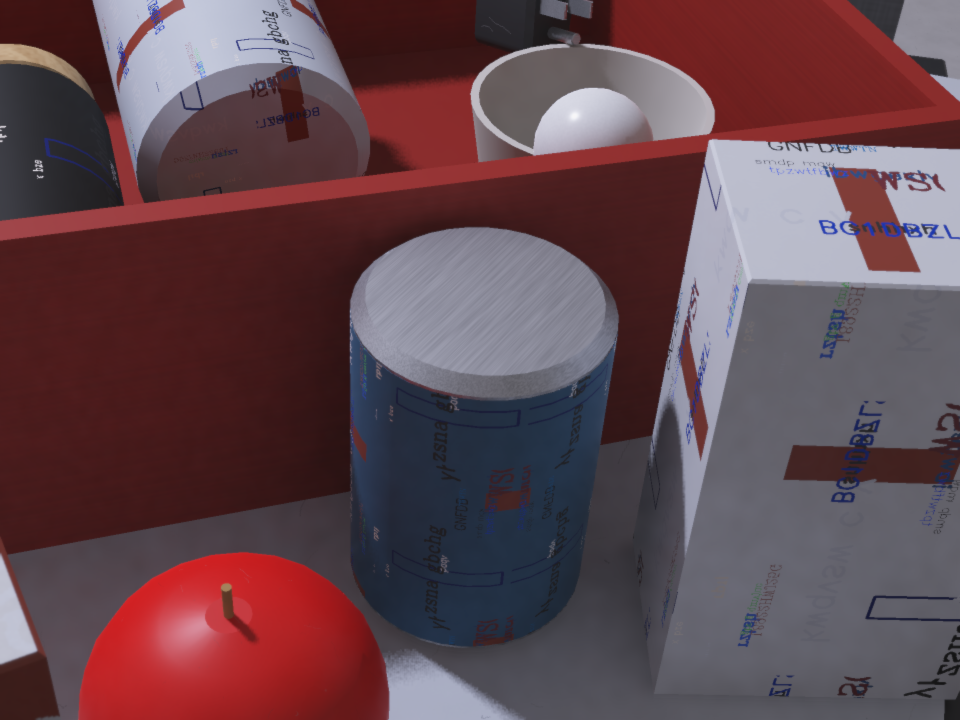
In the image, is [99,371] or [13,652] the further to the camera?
[99,371]

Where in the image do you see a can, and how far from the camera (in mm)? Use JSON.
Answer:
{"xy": [475, 431], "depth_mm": 362}

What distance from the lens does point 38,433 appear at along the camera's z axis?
416mm

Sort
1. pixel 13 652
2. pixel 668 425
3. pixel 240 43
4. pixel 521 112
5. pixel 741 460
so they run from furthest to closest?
pixel 521 112 > pixel 240 43 > pixel 668 425 > pixel 741 460 > pixel 13 652

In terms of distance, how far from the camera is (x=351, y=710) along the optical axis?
33.9cm

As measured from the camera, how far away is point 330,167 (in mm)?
497

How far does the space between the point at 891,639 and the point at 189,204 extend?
23.6 cm

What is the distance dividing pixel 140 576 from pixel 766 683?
0.20 meters

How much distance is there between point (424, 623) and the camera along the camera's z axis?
41.6 centimetres

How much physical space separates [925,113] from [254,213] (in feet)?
0.72

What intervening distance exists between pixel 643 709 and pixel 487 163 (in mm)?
169

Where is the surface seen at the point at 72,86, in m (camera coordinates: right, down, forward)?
(-0.146, -0.098, 0.497)

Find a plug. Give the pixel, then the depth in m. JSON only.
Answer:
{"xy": [527, 22], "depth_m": 0.546}

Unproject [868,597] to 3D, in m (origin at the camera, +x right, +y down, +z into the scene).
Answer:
(0.109, 0.066, 0.389)

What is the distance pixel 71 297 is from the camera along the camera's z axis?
388mm

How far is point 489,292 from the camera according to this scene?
382mm

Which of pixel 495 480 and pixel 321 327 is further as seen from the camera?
pixel 321 327

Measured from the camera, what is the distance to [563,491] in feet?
1.28

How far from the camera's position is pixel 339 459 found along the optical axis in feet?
1.51
